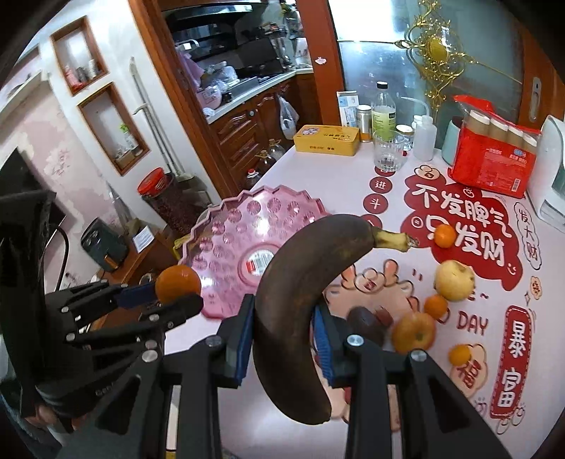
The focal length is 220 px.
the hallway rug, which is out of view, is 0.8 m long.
How far does the camera sit from the dark avocado at (366,323), in inches?
Answer:
9.8 inches
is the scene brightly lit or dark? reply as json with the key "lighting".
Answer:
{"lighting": "bright"}
Let me know whether point (283,213) is farther from the camera than 30 inches.
Answer:
no
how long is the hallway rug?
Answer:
0.8 m
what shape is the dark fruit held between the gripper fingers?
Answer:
it's long and curved, like a crescent.
How far does the camera sit from the orange at (177,283), in inches?
Answer:
6.0 inches
Work out how far the red apple at (414,332) is from point (171,348). Answer in inches.
Answer:
15.6 inches
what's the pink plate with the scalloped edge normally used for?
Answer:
holding or serving food
